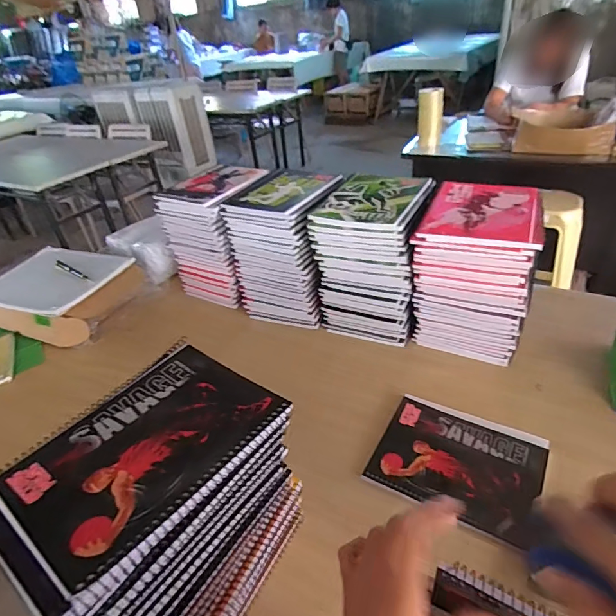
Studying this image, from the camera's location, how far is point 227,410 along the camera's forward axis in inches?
14.44

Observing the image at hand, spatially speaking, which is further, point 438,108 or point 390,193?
point 438,108

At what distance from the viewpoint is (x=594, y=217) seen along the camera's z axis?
2.23 m

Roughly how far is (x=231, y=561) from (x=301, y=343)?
0.44 metres

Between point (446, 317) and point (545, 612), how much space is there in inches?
18.49

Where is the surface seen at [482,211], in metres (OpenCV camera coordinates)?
(0.266, -0.147, 0.639)

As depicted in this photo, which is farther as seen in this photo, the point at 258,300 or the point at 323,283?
the point at 258,300

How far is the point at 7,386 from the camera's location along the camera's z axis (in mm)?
796

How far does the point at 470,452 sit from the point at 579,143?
1945 millimetres

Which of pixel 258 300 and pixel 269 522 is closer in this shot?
pixel 269 522

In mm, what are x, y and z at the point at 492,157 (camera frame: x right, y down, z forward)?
(908, -743, 2067)

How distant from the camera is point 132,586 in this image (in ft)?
0.91

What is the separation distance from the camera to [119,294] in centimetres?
93.6

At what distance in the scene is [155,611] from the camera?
307 millimetres

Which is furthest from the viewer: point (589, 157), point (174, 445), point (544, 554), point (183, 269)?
point (589, 157)

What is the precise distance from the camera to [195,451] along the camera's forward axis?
331 mm

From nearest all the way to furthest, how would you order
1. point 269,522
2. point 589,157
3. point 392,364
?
point 269,522 → point 392,364 → point 589,157

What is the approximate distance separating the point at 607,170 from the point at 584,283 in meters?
0.70

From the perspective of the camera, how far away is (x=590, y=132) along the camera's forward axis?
1866 mm

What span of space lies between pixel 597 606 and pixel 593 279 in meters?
2.68

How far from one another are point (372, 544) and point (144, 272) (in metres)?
0.88

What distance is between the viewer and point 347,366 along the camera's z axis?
720mm

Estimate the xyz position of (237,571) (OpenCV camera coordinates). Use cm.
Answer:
(-6.3, 23.8, 37.8)
